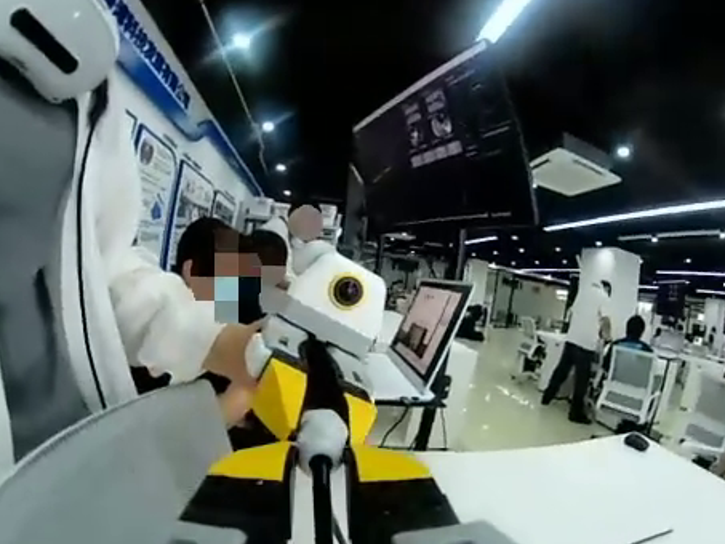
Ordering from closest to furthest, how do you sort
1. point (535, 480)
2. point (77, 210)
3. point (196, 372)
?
point (77, 210)
point (196, 372)
point (535, 480)

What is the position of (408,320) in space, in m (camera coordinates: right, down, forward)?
(0.127, 0.131, 0.903)

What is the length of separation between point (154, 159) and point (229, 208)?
1.985m

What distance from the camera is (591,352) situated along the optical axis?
2.867m

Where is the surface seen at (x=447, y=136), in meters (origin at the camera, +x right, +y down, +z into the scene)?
(0.180, -0.280, 0.646)

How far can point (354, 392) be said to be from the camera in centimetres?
18.5

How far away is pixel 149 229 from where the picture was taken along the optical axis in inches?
82.88

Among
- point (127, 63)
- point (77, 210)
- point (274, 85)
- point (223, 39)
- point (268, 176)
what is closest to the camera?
point (77, 210)

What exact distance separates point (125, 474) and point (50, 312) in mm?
150

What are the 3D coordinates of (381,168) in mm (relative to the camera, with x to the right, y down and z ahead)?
(56, -283, 895)

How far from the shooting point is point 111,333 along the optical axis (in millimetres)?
250

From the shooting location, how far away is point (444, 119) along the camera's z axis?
635 millimetres

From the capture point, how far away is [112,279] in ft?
0.944

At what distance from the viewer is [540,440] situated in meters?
2.315

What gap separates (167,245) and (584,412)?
427.0cm

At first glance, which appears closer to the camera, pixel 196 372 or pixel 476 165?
pixel 196 372

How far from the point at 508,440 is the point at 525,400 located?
1.283m

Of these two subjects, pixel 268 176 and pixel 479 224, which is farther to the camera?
pixel 268 176

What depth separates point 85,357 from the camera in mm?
214

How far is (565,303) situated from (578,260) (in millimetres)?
978

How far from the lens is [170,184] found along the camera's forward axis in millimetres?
2350

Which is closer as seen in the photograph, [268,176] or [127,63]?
[127,63]

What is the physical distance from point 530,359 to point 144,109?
4933mm
